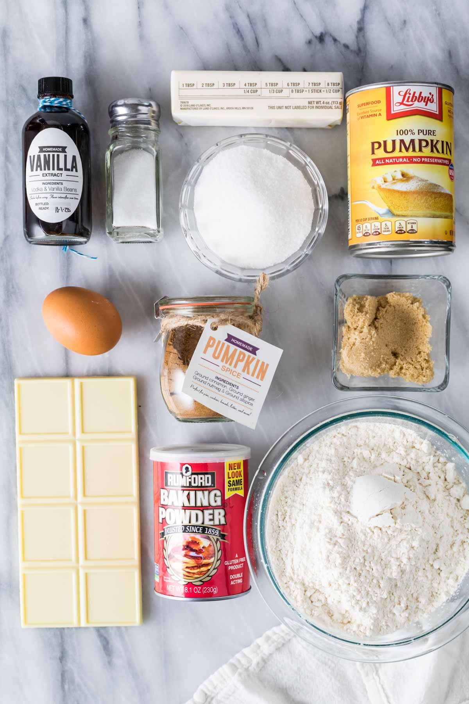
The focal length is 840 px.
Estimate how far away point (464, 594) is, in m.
0.56
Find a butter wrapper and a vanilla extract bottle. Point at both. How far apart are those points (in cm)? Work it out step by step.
Butter wrapper: at (256, 98), depth ≈ 58.4 cm
Vanilla extract bottle: at (56, 169), depth ≈ 56.8 cm
Difference in the image plane ≈ 14.6 cm
Depth difference = 58.4 − 56.8 = 1.6 cm
Total distance = √(difference in the image plane² + depth difference²) = √(14.6² + 1.6²) = 14.7 cm
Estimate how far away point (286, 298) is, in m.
0.61
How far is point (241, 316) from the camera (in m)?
0.56
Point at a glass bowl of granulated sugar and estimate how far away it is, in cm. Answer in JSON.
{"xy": [252, 207], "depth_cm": 55.8}
